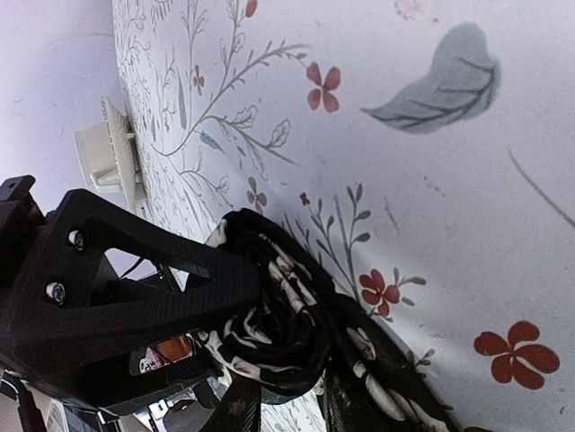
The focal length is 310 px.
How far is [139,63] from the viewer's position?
238mm

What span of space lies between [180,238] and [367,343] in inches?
2.60

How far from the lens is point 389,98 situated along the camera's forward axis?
0.168 ft

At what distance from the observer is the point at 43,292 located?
0.215ft

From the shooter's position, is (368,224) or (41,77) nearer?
(368,224)

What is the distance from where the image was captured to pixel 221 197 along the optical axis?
14.3 centimetres

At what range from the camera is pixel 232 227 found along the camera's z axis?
0.102 meters

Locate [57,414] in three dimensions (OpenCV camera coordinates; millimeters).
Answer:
(-3314, 2861, 2850)

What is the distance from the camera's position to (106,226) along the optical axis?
0.312 feet

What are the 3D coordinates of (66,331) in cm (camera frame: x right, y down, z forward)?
(-5.8, 3.1, 6.1)

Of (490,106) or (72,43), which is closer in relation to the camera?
(490,106)

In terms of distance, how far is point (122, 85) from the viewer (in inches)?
15.72

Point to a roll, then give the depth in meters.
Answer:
(270, 332), 0.084 meters

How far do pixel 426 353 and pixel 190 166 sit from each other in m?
0.157

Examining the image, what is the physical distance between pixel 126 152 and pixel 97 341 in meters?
0.372

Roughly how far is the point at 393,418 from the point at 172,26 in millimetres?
191

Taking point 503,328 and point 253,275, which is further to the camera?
point 253,275

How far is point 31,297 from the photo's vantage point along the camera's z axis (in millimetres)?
61
